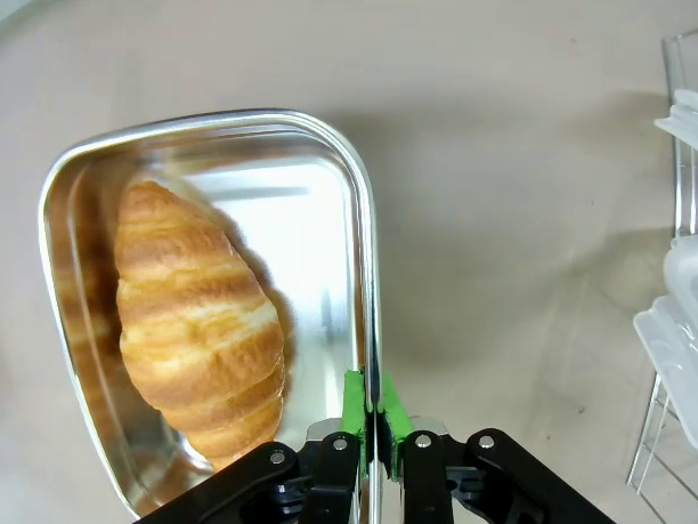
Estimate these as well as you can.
Question: What is the Euclidean distance between the croissant located at [197, 319] and point [428, 469]?
[A] 20.9 cm [B] 9.9 cm [C] 4.7 cm
Answer: B

Question: Could you estimate how far point [381, 75] is from the camera?
[A] 18.5 cm [B] 9.2 cm
Answer: A

Question: Does the camera see the croissant located at [197, 319] from a shorter distance than point [594, 281]?
[A] No [B] Yes
Answer: B

Question: How much distance separates the camera from point [428, 469]?
[A] 9.5 cm [B] 4.7 cm
Answer: A

Question: what depth is point [81, 360] at
[A] 8.8 cm [B] 24.1 cm [C] 5.3 cm [D] 14.6 cm
Answer: D

Question: What's the depth of point [644, 373] in this frame?
[A] 20.5 cm [B] 34.1 cm
Answer: A

Question: From this vantage point, how far off is point [138, 112]?
[A] 5.2 cm [B] 2.7 cm [C] 10.1 cm [D] 19.7 cm
Answer: D

Question: Please report the distance between the lens and point [449, 7].
[A] 17.5 cm [B] 39.4 cm [C] 26.2 cm [D] 59.0 cm
Answer: A

